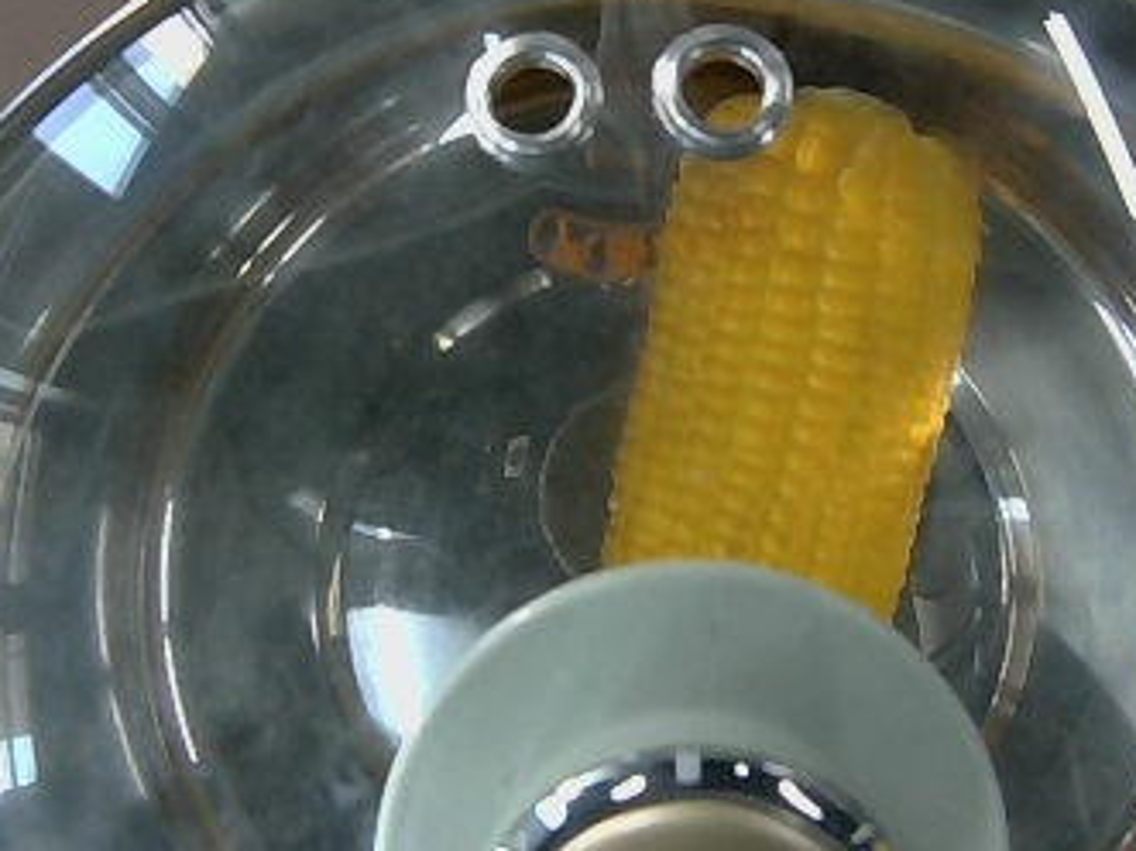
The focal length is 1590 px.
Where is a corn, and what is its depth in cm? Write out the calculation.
Pixel: (821, 255)
Opposite edges: (655, 314), (951, 371)
Apparent span = √((951 − 655)² + (371 − 314)²) = 301 px
Actual span ≈ 4.7 cm
Distance = focal length × actual span / apparent span = 1590 × 4.7 / 301 = 24.8 cm
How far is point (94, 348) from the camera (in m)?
0.223
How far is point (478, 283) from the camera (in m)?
0.277
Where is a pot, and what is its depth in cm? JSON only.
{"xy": [197, 530], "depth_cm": 26.7}
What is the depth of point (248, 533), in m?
0.274
